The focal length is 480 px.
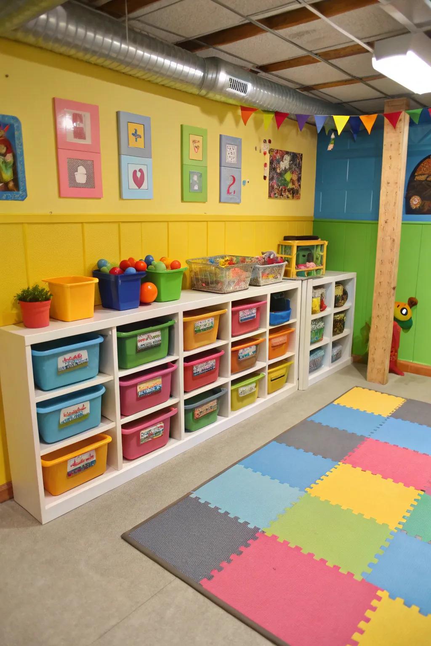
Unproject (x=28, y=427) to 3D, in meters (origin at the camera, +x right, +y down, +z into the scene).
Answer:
(-0.91, 0.51, 2.36)

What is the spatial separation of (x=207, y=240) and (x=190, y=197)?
382 mm

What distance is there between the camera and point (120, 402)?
109 inches

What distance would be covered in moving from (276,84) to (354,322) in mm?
2506

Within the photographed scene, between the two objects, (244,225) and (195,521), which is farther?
(244,225)

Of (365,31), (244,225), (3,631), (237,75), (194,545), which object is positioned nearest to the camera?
(3,631)

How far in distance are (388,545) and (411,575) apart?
20 centimetres

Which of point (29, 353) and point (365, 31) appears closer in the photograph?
point (29, 353)

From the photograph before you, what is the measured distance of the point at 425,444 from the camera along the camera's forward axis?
10.7 feet

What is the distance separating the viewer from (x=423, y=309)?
4617 millimetres

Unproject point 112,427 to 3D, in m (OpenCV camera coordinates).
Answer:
(-0.58, 0.59, 2.71)

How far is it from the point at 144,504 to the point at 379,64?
9.50 feet

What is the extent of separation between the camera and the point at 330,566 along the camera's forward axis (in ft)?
7.03

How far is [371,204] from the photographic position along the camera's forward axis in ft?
15.7

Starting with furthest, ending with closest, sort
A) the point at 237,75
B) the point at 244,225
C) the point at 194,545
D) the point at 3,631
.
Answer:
the point at 244,225, the point at 237,75, the point at 194,545, the point at 3,631

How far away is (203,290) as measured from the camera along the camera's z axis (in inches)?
138

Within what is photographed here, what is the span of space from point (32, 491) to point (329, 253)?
3801 mm

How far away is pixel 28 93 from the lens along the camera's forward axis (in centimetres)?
251

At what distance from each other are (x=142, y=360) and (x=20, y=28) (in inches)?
69.6

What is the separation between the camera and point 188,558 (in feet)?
7.14

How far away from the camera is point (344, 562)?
85.3 inches

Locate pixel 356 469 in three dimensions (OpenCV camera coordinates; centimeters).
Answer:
(85, 89, 292)

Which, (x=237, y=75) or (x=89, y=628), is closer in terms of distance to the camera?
(x=89, y=628)
